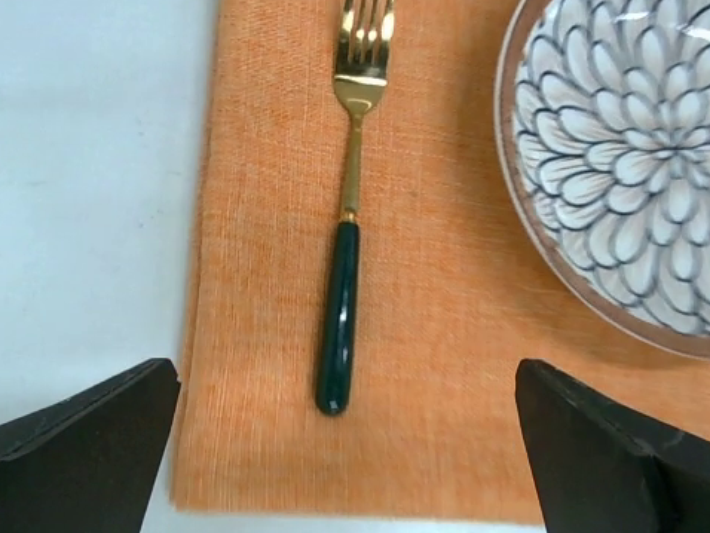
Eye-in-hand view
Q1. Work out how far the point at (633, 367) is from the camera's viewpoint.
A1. The distance between the lens and the point at (633, 367) is 265 mm.

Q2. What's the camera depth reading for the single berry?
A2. I don't see a single berry.

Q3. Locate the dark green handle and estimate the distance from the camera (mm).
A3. (345, 239), 250 mm

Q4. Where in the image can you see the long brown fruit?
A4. I can't find the long brown fruit in this picture.

